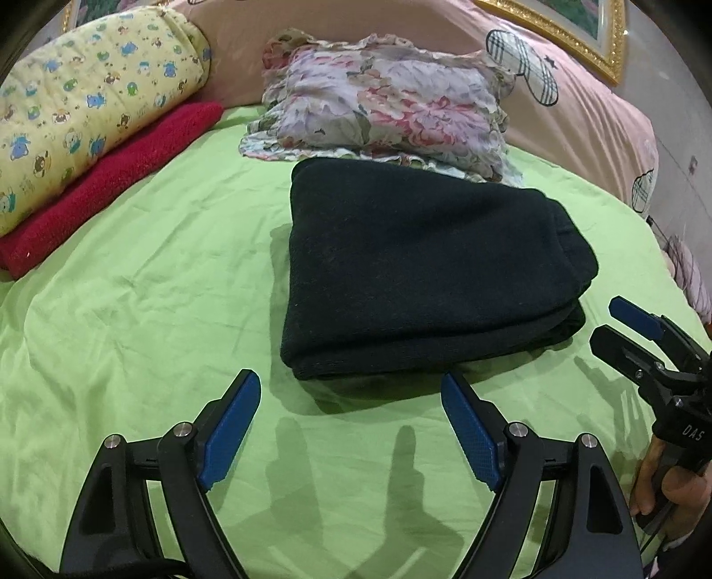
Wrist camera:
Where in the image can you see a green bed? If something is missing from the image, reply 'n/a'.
x=156, y=290

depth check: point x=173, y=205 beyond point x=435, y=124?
Nope

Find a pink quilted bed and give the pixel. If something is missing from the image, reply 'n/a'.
n/a

